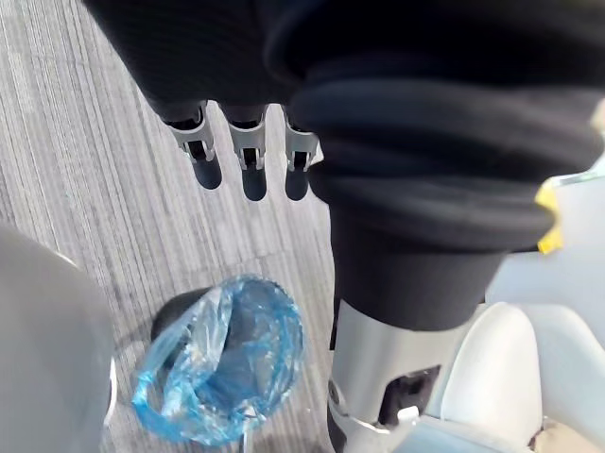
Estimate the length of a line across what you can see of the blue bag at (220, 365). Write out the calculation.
Real size ≈ 19.2 cm
Edges: (178, 318), (267, 417)
Apparent size = √((267 - 178)² + (417 - 318)²) = 133 px
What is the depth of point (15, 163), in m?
0.437
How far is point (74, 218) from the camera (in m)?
0.478
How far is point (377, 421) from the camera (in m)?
0.087
